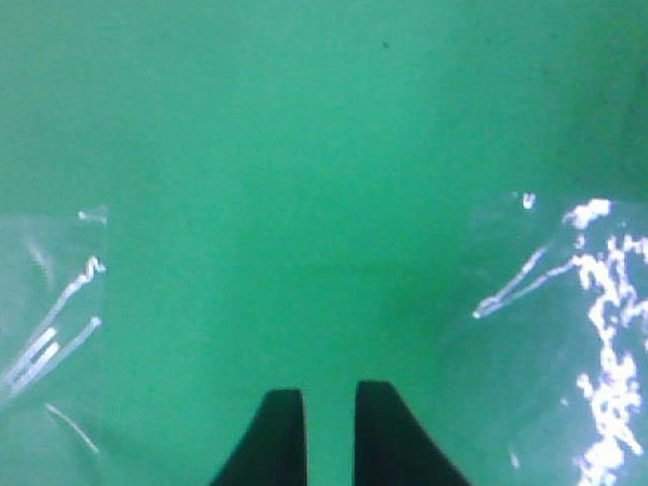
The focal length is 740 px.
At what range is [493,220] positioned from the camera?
174mm

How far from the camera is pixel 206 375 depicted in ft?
0.622

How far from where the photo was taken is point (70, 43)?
17.6 centimetres

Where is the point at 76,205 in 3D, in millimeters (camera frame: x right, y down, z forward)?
(-61, -9, 184)

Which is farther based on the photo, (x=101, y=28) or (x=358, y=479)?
(x=101, y=28)

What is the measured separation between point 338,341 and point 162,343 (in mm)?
45

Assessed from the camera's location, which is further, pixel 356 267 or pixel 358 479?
pixel 356 267

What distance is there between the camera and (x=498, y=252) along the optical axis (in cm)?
17.5

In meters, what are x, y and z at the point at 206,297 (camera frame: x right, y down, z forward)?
(-0.029, 0.014, 0.185)

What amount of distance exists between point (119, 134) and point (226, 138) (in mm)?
26

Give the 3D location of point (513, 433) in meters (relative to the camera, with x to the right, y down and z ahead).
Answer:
(0.047, 0.047, 0.183)

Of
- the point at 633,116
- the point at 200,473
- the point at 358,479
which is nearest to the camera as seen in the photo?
the point at 358,479

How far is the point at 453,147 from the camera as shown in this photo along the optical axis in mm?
172

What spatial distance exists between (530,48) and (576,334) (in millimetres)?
67

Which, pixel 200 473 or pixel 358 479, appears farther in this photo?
pixel 200 473

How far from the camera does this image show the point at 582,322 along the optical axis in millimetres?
176

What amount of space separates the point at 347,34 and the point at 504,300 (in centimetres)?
7.2

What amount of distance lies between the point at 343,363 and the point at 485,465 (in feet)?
0.144

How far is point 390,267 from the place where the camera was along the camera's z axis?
17.9 centimetres

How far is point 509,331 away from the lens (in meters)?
0.179

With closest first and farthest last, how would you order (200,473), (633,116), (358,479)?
(358,479) → (633,116) → (200,473)

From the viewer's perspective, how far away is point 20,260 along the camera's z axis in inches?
7.40

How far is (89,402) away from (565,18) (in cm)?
14.9
